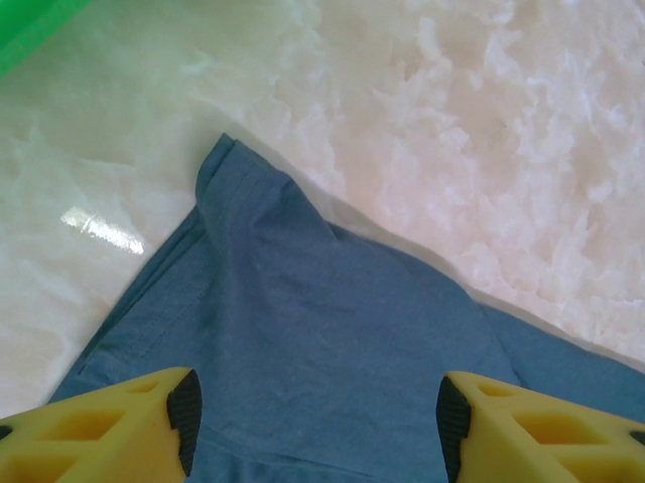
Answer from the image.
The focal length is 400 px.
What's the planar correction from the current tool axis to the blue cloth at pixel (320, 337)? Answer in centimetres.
Move 0.1 cm right and 6.8 cm down.

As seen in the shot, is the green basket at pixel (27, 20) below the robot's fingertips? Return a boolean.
False.

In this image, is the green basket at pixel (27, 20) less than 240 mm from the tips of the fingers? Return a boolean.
True

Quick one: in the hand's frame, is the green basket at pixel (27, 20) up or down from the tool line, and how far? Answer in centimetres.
It's 8.4 cm up in the gripper's frame.

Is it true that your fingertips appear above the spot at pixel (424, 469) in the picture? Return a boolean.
True.

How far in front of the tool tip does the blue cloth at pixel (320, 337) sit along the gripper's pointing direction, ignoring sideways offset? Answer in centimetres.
About 10.3 cm, forward only.

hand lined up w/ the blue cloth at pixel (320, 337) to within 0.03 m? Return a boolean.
False

